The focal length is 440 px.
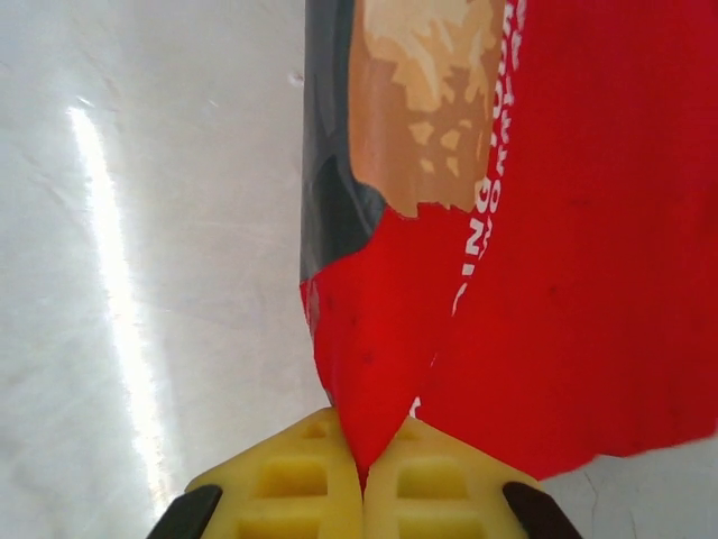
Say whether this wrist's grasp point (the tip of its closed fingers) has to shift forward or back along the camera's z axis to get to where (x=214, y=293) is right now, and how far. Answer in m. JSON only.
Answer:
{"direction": "forward", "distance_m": 0.073}

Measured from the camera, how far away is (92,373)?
0.526 ft

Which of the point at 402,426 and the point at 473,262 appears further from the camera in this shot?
the point at 473,262

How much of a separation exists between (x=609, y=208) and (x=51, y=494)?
236 mm

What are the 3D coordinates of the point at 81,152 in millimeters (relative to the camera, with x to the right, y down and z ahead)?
(-102, -45, 164)

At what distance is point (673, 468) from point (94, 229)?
0.25 meters

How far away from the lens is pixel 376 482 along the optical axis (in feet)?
0.21

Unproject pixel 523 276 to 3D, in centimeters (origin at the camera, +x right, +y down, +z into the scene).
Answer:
(6.7, 0.2, 17.2)

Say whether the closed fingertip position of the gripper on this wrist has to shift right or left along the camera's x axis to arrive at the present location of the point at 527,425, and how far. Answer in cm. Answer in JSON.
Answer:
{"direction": "right", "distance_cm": 6.7}

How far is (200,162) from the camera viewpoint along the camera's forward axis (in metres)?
0.17

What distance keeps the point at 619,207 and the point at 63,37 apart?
0.736ft

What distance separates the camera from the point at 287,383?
167 mm

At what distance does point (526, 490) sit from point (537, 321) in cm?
12.2

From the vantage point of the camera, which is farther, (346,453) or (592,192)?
(592,192)

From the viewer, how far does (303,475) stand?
7.2 cm

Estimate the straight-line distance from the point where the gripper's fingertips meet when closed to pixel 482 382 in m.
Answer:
0.09

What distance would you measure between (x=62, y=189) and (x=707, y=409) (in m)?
0.27

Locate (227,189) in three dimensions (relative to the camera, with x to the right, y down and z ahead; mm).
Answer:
(-48, -31, 168)

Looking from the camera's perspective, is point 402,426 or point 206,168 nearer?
point 402,426

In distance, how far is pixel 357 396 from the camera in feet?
0.24

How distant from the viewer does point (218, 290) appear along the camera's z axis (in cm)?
16.6

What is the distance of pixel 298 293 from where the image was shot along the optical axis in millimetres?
169

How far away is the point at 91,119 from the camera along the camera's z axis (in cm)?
16.5

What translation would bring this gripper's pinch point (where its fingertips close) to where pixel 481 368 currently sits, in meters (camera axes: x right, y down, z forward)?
(0.048, 0.003, 0.078)

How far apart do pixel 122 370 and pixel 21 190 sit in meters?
0.08
